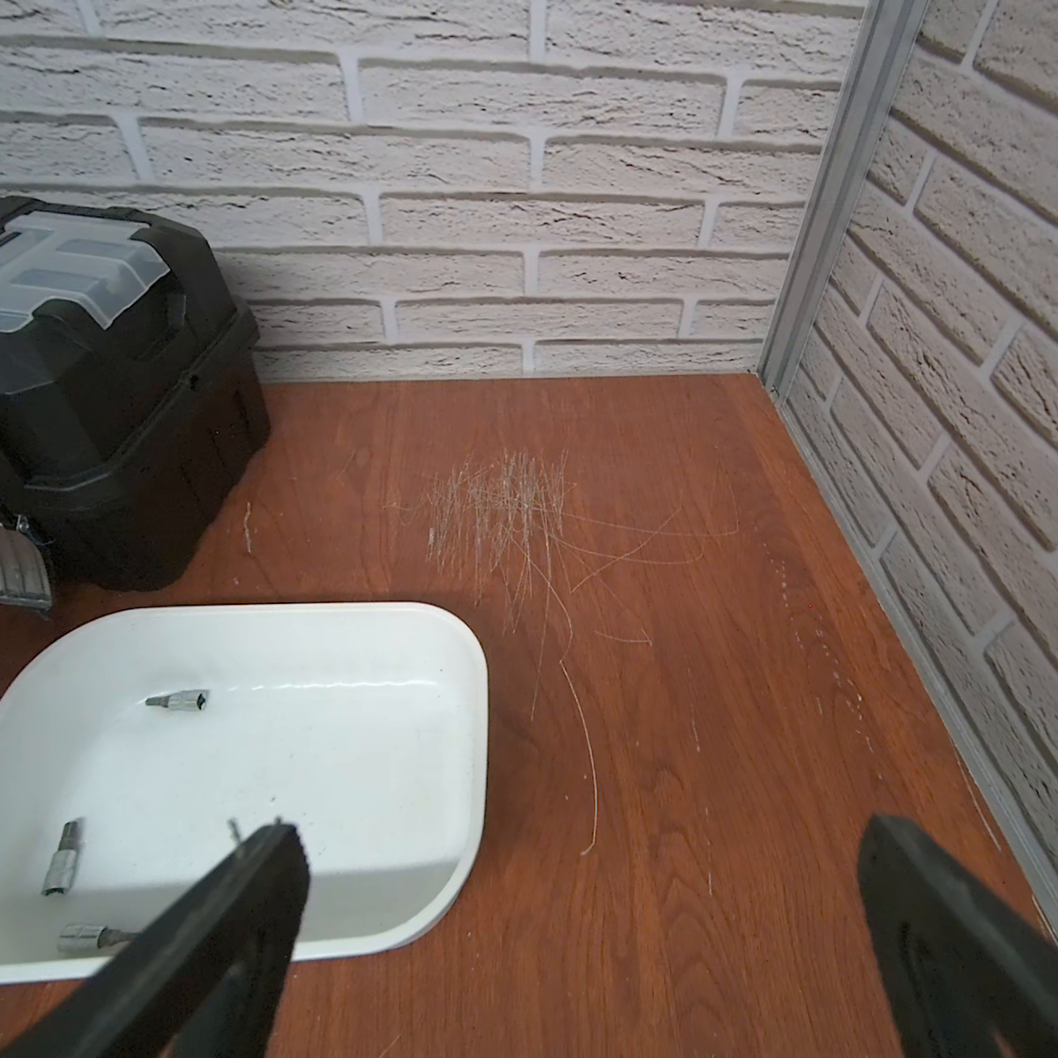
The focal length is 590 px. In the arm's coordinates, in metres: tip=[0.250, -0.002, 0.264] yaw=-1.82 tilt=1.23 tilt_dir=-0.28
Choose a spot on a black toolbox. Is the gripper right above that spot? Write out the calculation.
Black toolbox: pixel (18, 416)
Where the gripper would land: (545, 1041)
Error right in the picture ≈ -0.292 m
Error up in the picture ≈ 0.221 m
Picture right, in the arm's axes = (cos(yaw), sin(yaw)) = (cos(-1.82), sin(-1.82)) = (-0.247, -0.969)
Picture up, in the arm's axes = (-sin(yaw), cos(yaw)) = (0.969, -0.247)
Move = error right * picture right + error up * picture up = -0.292 * (-0.247, -0.969) + 0.221 * (0.969, -0.247) = (0.286, 0.228) m
New position = tip + move = (0.250, -0.002) + (0.286, 0.228) = (0.536, 0.226) m
Distance to move = sqrt(0.286^2 + 0.228^2) = 0.366 m
Lined up (within 0.02 m)? 0.366 >= 0.02, so no
